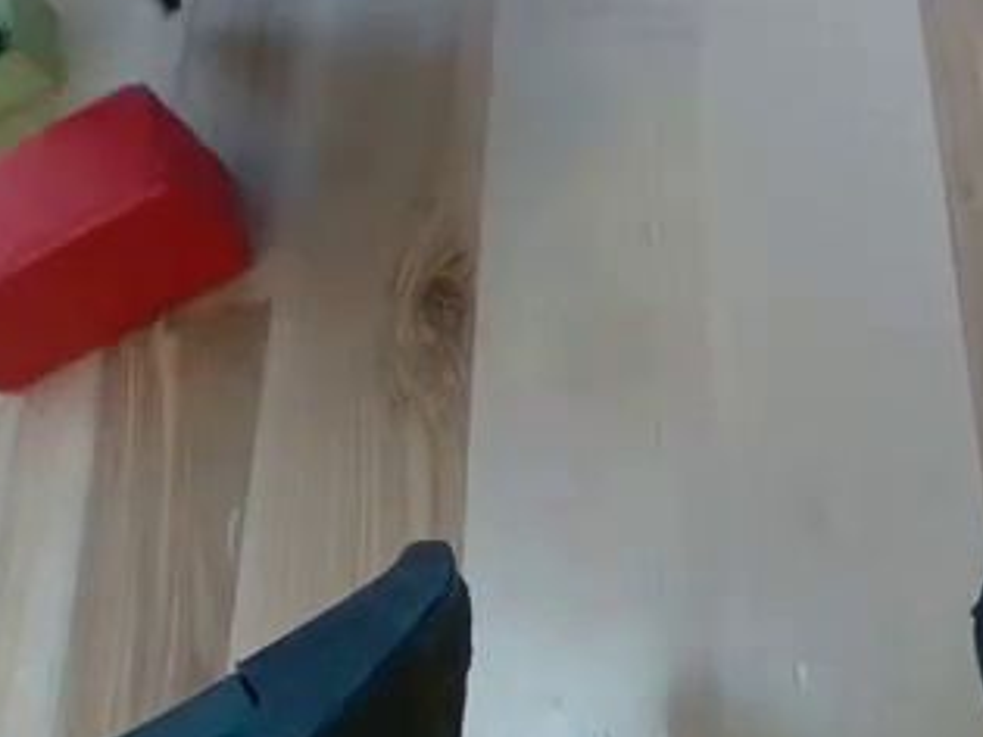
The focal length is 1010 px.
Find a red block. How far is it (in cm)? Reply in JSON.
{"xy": [39, 257], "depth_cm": 18.6}
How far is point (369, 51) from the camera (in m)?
0.22
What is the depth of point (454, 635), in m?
0.10
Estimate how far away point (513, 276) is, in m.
0.20
